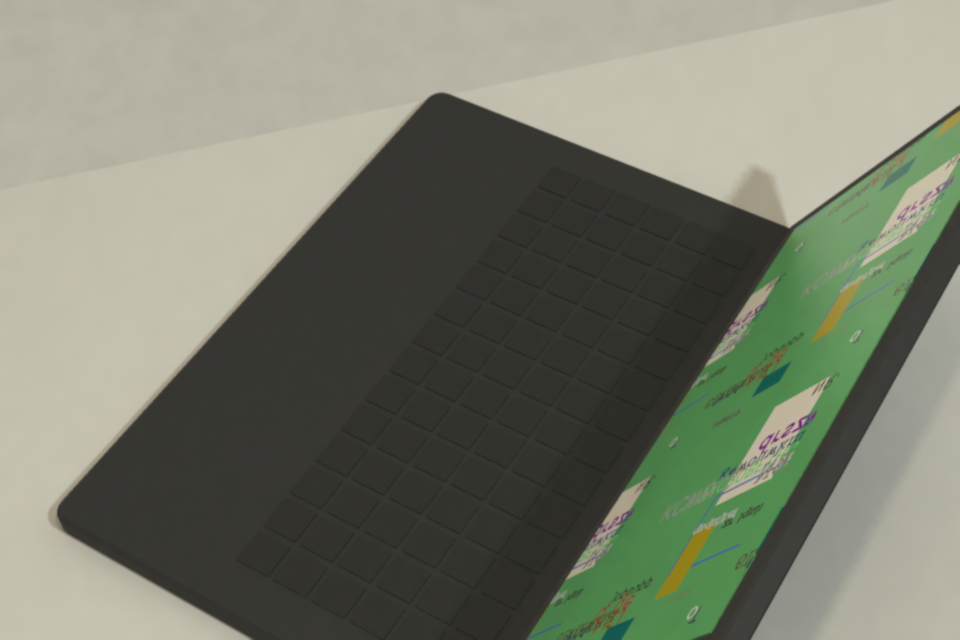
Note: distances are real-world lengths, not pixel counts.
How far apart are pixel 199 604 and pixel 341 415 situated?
0.345 feet

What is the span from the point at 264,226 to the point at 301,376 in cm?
10.9

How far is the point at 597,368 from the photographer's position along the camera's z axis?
2.331 ft

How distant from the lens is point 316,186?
2.650ft

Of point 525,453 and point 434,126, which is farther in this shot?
point 434,126

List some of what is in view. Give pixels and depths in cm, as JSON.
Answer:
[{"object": "laptop", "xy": [527, 397], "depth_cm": 70.3}]

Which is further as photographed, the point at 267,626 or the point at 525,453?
the point at 525,453

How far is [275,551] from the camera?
0.655 m

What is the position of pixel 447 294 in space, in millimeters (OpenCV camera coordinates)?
(-15, -12, 743)

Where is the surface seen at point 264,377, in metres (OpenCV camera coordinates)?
(-0.097, 0.026, 0.715)

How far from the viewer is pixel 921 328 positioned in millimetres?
517

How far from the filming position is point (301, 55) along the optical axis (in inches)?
80.26

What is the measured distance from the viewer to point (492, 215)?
77.4 centimetres

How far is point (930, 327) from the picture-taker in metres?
0.735

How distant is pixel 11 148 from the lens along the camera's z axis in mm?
1946

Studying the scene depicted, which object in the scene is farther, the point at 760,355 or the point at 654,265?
the point at 654,265

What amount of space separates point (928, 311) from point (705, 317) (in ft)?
0.693

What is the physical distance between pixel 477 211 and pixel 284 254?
97mm
